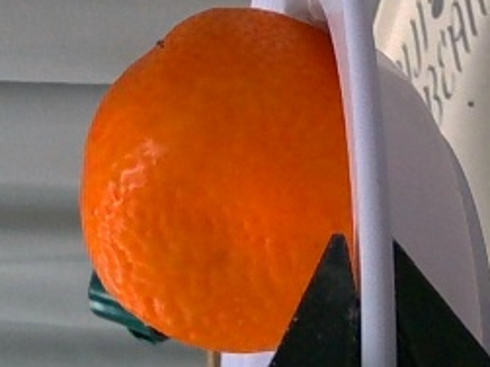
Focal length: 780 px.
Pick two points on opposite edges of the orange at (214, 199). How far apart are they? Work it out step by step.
Real size ≈ 6.4 cm
Endpoints: (206, 13), (222, 350)
Size in the image = sqrt((222 - 206)^2 + (350 - 13)^2) = 337 px
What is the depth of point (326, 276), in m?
0.088
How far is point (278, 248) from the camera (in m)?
0.132
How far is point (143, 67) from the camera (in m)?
0.150
